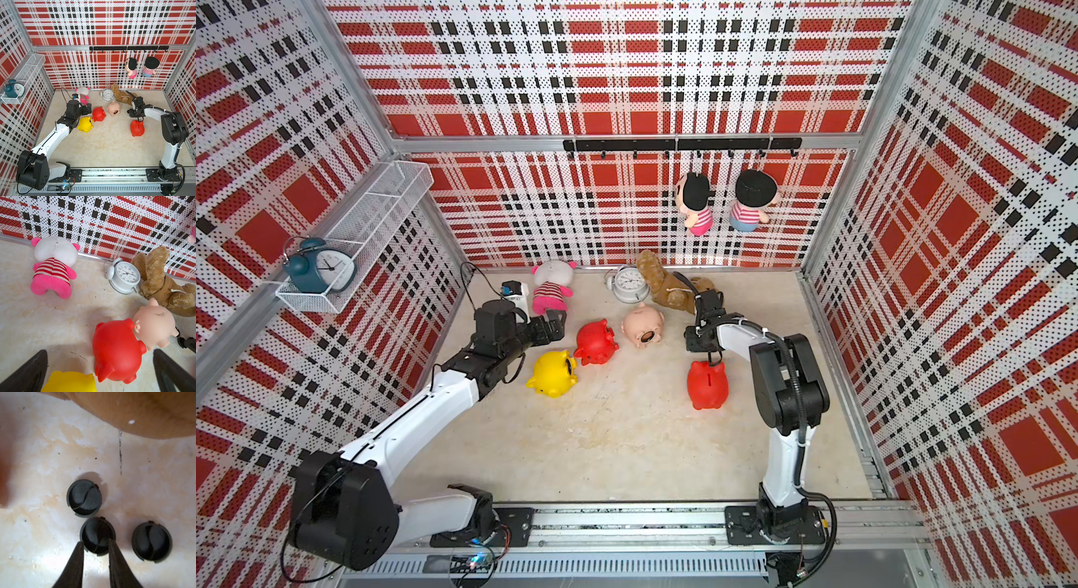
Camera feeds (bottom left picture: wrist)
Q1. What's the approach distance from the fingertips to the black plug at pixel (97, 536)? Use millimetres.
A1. approx. 19 mm

